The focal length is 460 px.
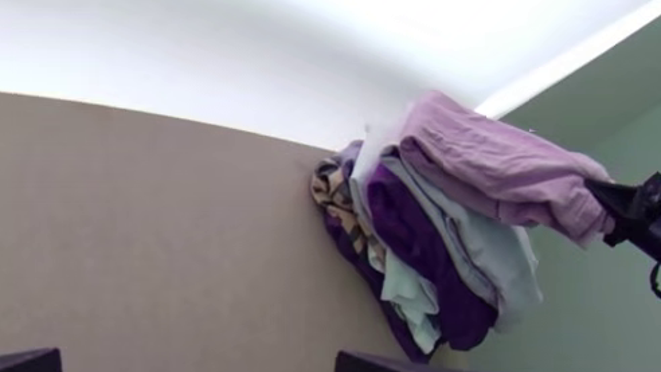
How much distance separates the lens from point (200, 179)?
48.8cm

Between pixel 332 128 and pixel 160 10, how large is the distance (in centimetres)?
40.0

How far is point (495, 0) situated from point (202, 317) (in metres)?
0.647

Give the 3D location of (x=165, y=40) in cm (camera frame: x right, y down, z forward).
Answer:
(-18.3, -17.5, 50.2)

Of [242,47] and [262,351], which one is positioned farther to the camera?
[242,47]

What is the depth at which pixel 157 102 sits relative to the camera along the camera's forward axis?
0.520 metres

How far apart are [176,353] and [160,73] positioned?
34.1cm

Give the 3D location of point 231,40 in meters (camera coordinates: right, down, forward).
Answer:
(-0.115, -0.184, 0.554)

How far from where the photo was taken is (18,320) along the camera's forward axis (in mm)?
272

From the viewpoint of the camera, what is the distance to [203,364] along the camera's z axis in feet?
1.244

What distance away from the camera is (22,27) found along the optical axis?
37.6cm

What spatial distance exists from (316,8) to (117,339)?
45.0 cm

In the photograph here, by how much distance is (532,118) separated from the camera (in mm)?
1062

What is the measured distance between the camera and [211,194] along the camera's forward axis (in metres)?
0.488

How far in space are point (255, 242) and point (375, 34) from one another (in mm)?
364

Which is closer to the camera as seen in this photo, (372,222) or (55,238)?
(55,238)

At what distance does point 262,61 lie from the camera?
61.9cm

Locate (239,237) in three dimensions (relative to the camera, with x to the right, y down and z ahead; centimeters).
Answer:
(-9.8, 5.5, 49.1)

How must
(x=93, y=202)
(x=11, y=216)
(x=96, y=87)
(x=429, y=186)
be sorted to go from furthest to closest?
(x=429, y=186) > (x=96, y=87) > (x=93, y=202) > (x=11, y=216)

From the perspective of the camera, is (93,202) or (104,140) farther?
(104,140)

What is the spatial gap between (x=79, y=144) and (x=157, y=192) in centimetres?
9.2

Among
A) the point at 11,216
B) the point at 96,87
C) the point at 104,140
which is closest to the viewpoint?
the point at 11,216

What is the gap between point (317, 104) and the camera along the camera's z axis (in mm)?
779
